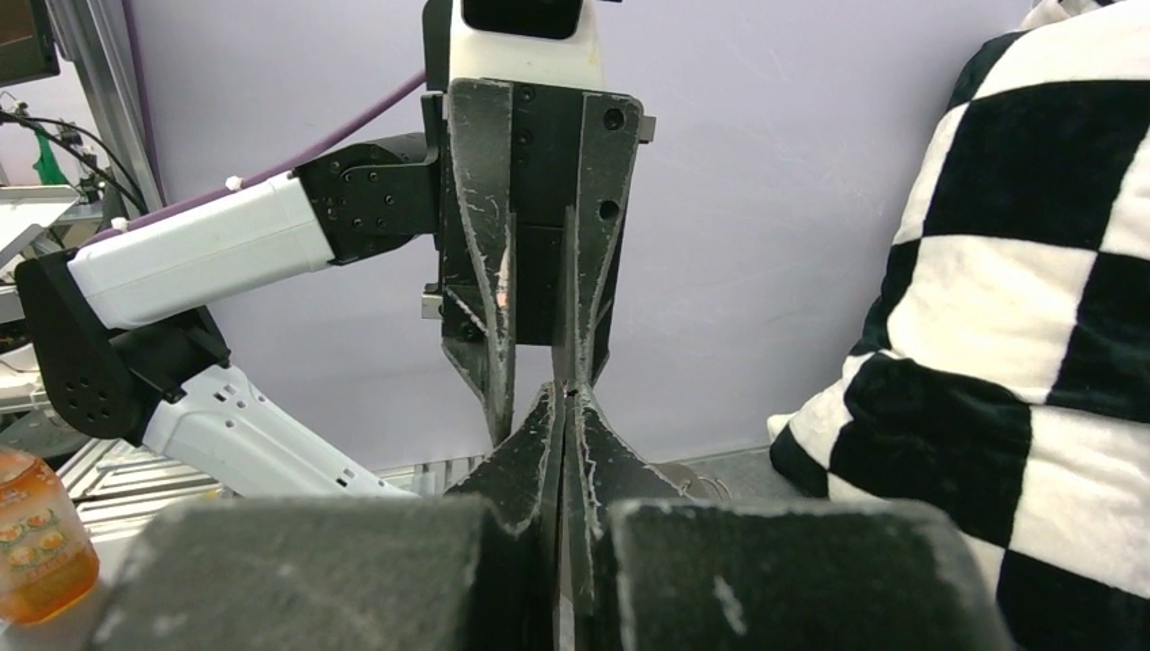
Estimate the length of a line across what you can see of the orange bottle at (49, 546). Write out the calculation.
Actual size ≈ 14.5 cm
Endpoints: (49, 468), (49, 617)
Size in the image = 617 - 468 = 149 px
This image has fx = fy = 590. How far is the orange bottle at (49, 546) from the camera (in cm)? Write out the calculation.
Depth = focal length × actual size / size in the image = 590 × 14.5 / 149 = 57.4 cm
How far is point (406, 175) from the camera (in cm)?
28.9
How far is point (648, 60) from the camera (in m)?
0.63
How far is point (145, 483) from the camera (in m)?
0.77
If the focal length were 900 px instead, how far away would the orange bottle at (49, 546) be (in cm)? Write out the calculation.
Depth = focal length × actual size / size in the image = 900 × 14.5 / 149 = 87.6 cm
